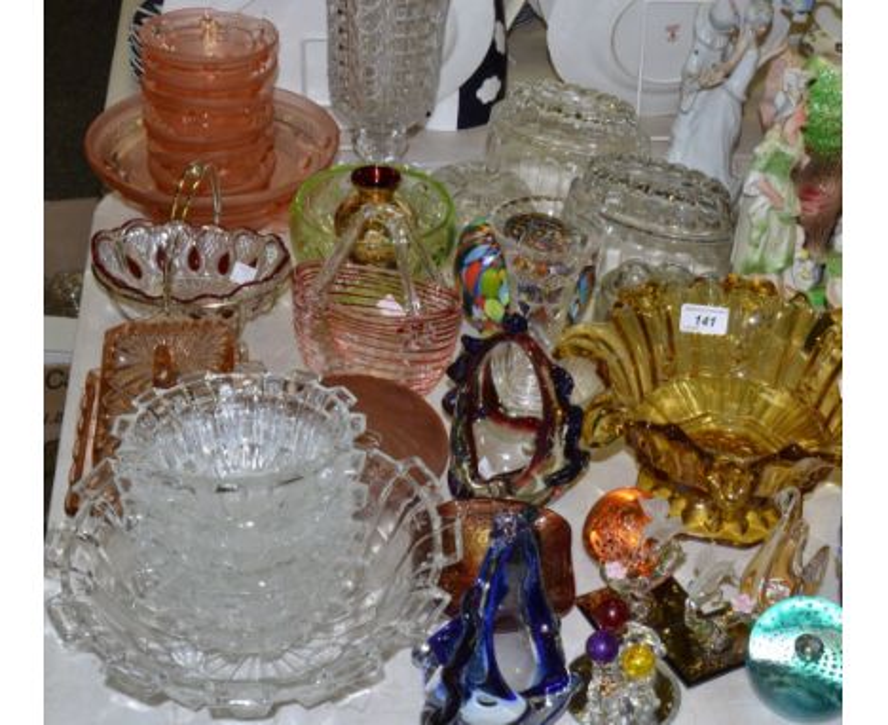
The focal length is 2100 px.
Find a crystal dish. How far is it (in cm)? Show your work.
Position in the image: (245, 557)
Opposite edges: (48, 564), (458, 553)
Span in pixels = √((458 - 48)² + (564 - 553)²) = 410 px
True span ≈ 23.8 cm
Depth = focal length · true span / span in pixels = 2100 · 23.8 / 410 = 121.9 cm
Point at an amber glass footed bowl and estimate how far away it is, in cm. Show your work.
Position in the image: (716, 397)
Opposite edges: (579, 325), (826, 473)
Span in pixels = √((826 - 579)² + (473 - 325)²) = 288 px
True span ≈ 19.2 cm
Depth = focal length · true span / span in pixels = 2100 · 19.2 / 288 = 140.0 cm
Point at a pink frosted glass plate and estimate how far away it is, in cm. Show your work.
Position in the image: (240, 209)
Opposite edges: (90, 164), (333, 158)
Span in pixels = √((333 - 90)² + (164 - 158)²) = 243 px
True span ≈ 18.9 cm
Depth = focal length · true span / span in pixels = 2100 · 18.9 / 243 = 163.3 cm
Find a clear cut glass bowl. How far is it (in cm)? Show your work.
Position in the image: (241, 644)
Opposite edges: (55, 625), (458, 557)
Span in pixels = √((458 - 55)² + (625 - 557)²) = 409 px
True span ≈ 23.7 cm
Depth = focal length · true span / span in pixels = 2100 · 23.7 / 409 = 121.7 cm
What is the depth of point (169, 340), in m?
1.44
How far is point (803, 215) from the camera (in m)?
1.47
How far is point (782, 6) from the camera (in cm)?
155.1
